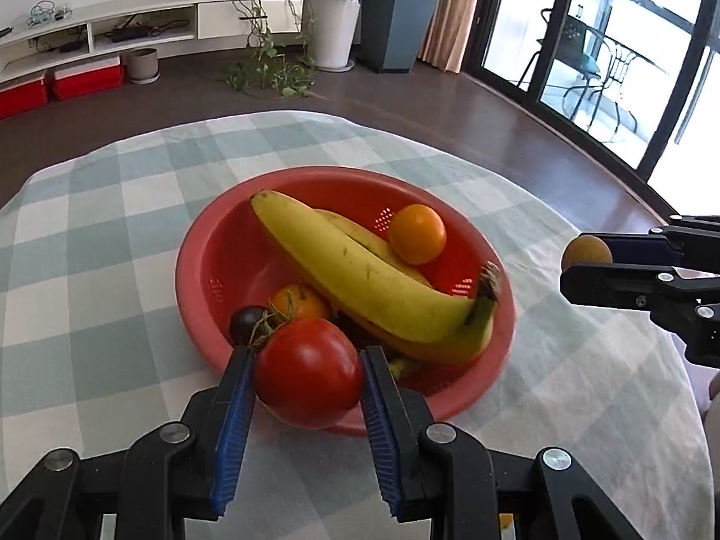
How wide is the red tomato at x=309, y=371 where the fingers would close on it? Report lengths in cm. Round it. Probably around 3 cm.
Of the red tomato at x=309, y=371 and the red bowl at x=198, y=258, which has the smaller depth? I'd say the red tomato.
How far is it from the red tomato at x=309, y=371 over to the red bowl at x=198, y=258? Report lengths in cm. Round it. Straight line: 14 cm.
